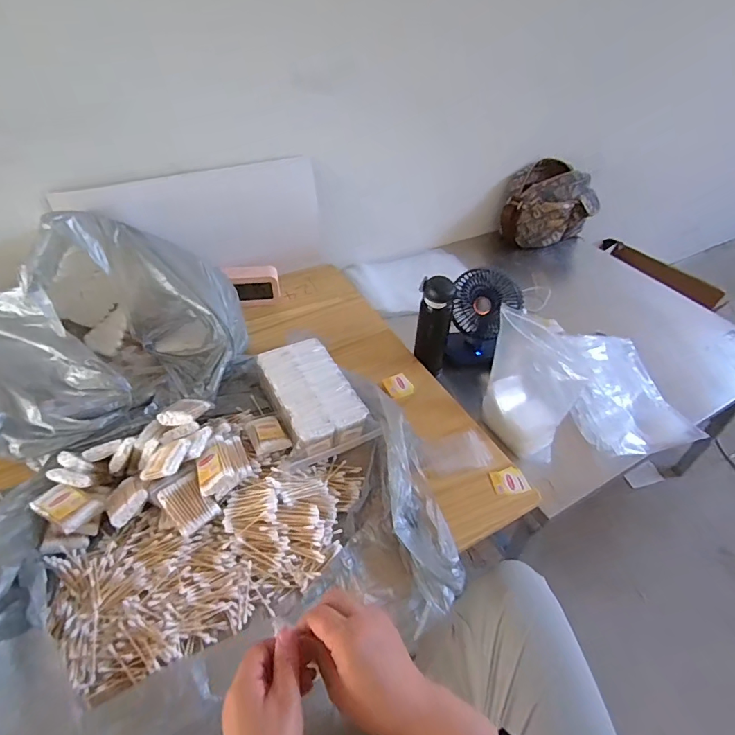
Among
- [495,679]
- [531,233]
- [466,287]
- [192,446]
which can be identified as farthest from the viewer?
[531,233]

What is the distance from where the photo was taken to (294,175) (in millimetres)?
1026

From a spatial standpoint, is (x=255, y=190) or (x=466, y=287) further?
(x=255, y=190)

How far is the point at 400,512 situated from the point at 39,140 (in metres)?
0.936

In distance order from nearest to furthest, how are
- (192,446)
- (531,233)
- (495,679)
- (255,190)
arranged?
(495,679)
(192,446)
(255,190)
(531,233)

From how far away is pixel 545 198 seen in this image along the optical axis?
132.6 centimetres

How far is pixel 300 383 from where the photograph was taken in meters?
0.766

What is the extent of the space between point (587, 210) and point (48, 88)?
1382 mm

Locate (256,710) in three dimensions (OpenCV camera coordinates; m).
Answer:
(-0.087, 0.269, 0.363)

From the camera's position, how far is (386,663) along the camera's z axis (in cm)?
37.7

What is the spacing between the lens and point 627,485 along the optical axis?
1.347 m

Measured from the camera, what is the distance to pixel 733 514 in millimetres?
1252

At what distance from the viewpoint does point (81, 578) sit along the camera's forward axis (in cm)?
58.9

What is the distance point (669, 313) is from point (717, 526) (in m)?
0.600

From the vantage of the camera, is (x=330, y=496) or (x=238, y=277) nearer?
(x=330, y=496)

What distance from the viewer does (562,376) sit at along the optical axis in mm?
681

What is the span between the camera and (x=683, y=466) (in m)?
1.396

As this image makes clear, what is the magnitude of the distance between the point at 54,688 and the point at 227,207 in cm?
88.2

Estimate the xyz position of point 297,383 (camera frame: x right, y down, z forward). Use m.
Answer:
(-0.117, 0.026, 0.766)

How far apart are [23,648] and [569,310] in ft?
5.236

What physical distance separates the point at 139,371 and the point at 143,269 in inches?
7.30

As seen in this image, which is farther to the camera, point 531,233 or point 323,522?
point 531,233

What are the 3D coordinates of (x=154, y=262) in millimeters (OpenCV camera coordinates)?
(-377, -186, 809)
